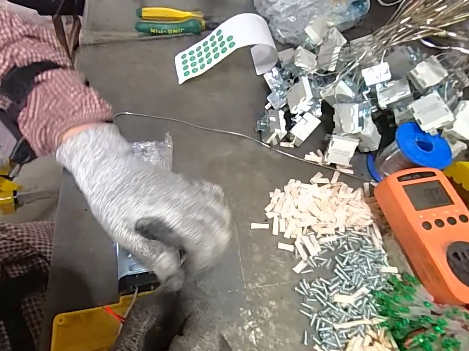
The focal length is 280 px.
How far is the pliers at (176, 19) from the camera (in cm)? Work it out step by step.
Edges: (135, 23), (218, 23)
True span parallel to the image plane ~ 13.9 cm
Span in pixels = 218 - 135 = 83 px
Depth = focal length * true span / span in pixels = 280 * 13.9 / 83 = 46.9 cm
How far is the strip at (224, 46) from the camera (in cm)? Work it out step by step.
Edges: (174, 58), (275, 46)
True span parallel to the image plane ~ 15.1 cm
Span in pixels = sqrt((275 - 174)**2 + (58 - 46)**2) = 102 px
Depth = focal length * true span / span in pixels = 280 * 15.1 / 102 = 41.5 cm
